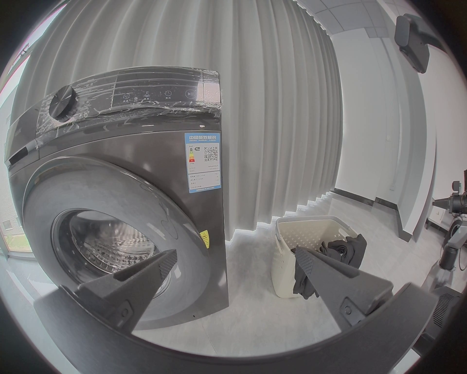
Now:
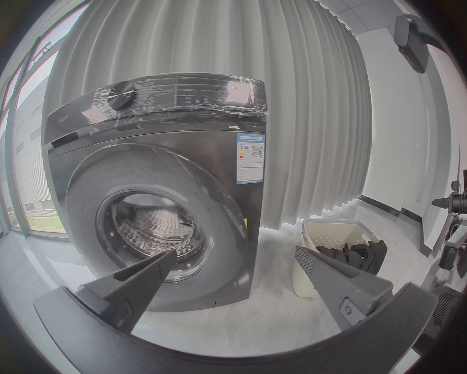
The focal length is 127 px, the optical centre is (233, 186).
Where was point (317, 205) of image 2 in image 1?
[291, 201]
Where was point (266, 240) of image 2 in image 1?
[242, 242]
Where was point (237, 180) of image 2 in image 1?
[189, 188]
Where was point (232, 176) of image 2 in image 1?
[183, 184]
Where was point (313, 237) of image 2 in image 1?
[288, 236]
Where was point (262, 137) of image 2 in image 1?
[216, 135]
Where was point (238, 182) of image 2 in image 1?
[190, 190]
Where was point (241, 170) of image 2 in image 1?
[193, 176]
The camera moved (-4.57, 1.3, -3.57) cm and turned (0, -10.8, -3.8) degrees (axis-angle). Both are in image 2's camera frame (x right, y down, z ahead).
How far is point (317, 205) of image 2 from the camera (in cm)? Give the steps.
Same point in image 1: (291, 201)
Lens distortion: too large to triangulate
Estimated depth ~ 114.4 cm
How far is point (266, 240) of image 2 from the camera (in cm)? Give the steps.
Same point in image 1: (242, 242)
Lens distortion: small
Corrected for the turn = (242, 242) rotated by (0, 10.8, 3.8) degrees = (263, 245)
Disparity in y = 245 - 240 = 5 px, too small to triangulate
Estimated depth ~ 92.2 cm
